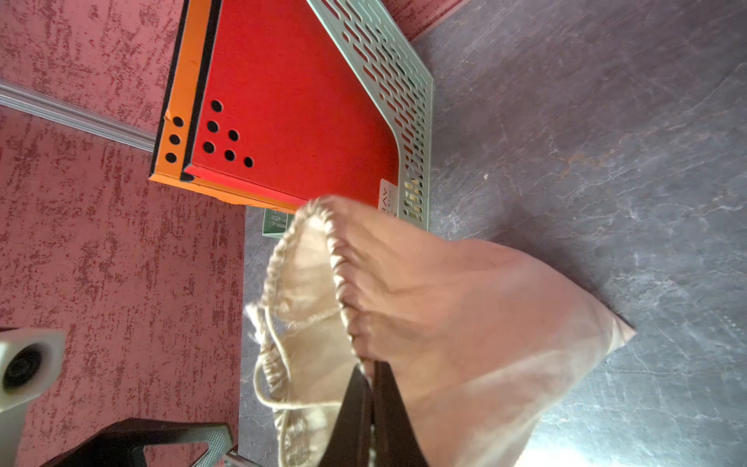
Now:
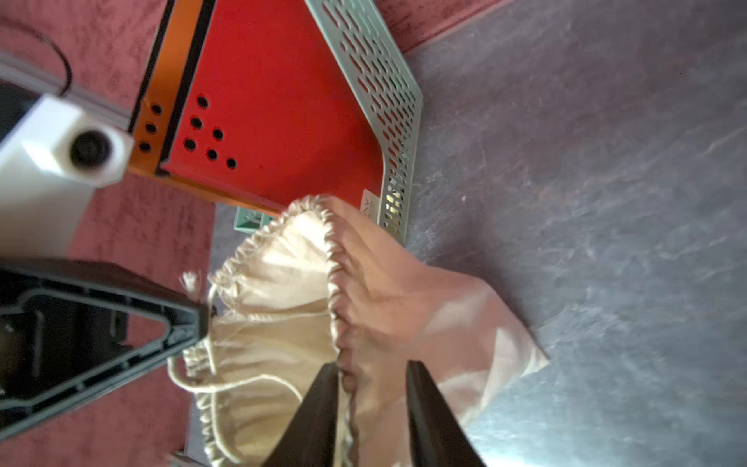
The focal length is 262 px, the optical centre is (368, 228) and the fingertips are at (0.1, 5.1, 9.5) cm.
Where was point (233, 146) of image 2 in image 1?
[248, 146]
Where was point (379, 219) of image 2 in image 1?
[399, 208]
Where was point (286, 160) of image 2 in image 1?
[301, 155]
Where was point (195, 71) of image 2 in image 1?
[207, 78]
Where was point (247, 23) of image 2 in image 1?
[251, 25]
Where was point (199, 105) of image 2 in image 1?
[214, 110]
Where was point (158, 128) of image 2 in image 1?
[180, 138]
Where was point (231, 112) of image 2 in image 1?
[243, 113]
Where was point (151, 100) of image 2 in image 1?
[172, 114]
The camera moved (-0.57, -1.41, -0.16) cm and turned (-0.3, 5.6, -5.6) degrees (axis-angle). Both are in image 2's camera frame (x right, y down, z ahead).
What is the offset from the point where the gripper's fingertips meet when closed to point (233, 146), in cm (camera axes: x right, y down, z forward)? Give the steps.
Match in image 1: (248, 146)
Lens distortion: small
Without the rotation = (248, 146) rotated by (0.3, -5.6, 5.6) degrees = (225, 127)
Parallax in y = 127 − 146 = -19 px
Pixels from centre = 127 − 228 = -101 px
Depth = (focal length × move down − pixels from centre × move ahead) / parallax = (262 × (-1.41) − (-101) × (-0.16)) / (-19) = (-369.42 − 16.16) / (-19) = -385.58 / (-19) = 20.3 cm
Right of the camera ≈ -10.5 cm
Down from the camera ≈ -5.9 cm
Offset = (right, down, depth) − fingertips = (-10.5, -5.9, 20.3) − (0.1, 5.1, 9.5) = (-10.6, -11.0, 10.8) cm
Between the fingers? no
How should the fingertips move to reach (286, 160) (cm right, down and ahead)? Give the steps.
Match in image 1: (301, 155)
Lens distortion: small
Without the rotation = (301, 155) rotated by (0.3, -5.6, 5.6) degrees = (281, 144)
Parallax in y = 144 − 160 = -16 px
Pixels from centre = 144 − 228 = -84 px
Depth = (focal length × move down − pixels from centre × move ahead) / parallax = (262 × (-1.41) − (-84) × (-0.16)) / (-16) = (-369.42 − 13.44) / (-16) = -382.86 / (-16) = 23.9 cm
Right of the camera ≈ -7.5 cm
Down from the camera ≈ -5.7 cm
Offset = (right, down, depth) − fingertips = (-7.5, -5.7, 23.9) − (0.1, 5.1, 9.5) = (-7.6, -10.8, 14.4) cm
Between the fingers? no
